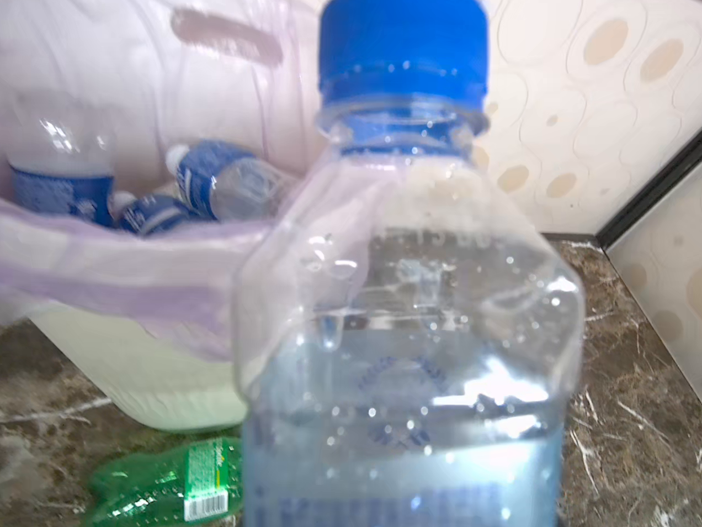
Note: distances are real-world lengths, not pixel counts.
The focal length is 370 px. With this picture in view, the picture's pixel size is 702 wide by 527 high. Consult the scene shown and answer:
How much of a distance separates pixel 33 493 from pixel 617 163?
87.3cm

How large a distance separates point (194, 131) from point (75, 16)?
115mm

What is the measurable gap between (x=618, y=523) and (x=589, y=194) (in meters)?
0.520

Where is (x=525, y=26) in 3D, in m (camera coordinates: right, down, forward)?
(0.213, -0.269, 0.425)

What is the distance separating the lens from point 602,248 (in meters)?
0.720

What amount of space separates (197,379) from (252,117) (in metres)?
0.236

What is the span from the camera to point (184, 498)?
0.314 meters

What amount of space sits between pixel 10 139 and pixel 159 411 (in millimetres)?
210

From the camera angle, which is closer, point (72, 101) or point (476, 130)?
point (476, 130)

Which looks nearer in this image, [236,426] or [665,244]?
[236,426]

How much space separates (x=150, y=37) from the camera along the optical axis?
32.3cm

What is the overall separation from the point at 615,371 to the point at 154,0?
0.710m

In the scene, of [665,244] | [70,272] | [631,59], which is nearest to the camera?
[70,272]

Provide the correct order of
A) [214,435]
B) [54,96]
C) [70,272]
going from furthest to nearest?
[214,435], [54,96], [70,272]

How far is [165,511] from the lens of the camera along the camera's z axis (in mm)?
311

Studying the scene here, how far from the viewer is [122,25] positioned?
12.17 inches

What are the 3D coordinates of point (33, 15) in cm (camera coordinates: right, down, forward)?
(-20.5, -15.3, 27.2)

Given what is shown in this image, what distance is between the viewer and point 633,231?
0.721 metres

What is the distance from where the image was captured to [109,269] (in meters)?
0.152

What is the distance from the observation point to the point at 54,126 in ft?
1.000

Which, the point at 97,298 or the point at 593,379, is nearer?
the point at 97,298

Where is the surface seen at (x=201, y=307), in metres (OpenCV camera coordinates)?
(-0.063, 0.018, 0.170)

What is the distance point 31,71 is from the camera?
285 millimetres
